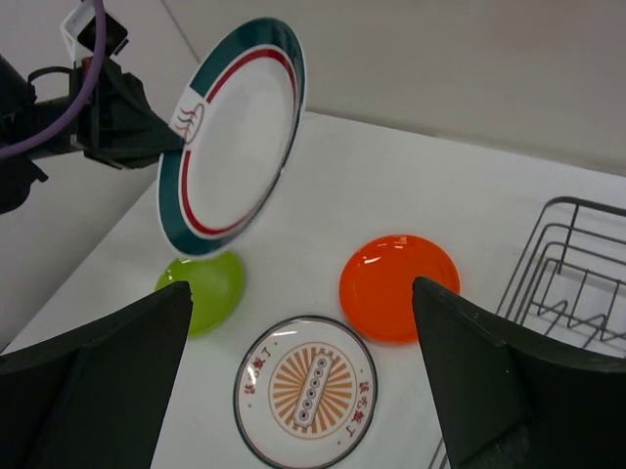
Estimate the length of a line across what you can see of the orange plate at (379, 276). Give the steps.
Real size ≈ 15.2 cm
Edges: (355, 329), (433, 244)
Size in the image = sqrt((433 - 355)^2 + (329 - 244)^2) = 115 px
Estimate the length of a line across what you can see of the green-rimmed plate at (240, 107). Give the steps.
Real size ≈ 20.0 cm
Edges: (182, 254), (278, 20)
Size in the image = sqrt((278 - 182)^2 + (254 - 20)^2) = 253 px
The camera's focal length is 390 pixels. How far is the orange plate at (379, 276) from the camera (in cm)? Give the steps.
Depth = focal length * real size / size in the image = 390 * 15.2 / 115 = 51.5 cm
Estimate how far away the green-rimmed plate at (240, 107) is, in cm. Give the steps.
Depth = focal length * real size / size in the image = 390 * 20.0 / 253 = 30.8 cm
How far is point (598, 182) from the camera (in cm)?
50.6
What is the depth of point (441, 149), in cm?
61.0
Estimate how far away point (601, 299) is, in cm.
42.8
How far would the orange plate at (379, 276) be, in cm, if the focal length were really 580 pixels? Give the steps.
Depth = focal length * real size / size in the image = 580 * 15.2 / 115 = 76.7 cm
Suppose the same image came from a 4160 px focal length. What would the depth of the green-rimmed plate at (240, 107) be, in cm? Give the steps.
Depth = focal length * real size / size in the image = 4160 * 20.0 / 253 = 328.9 cm
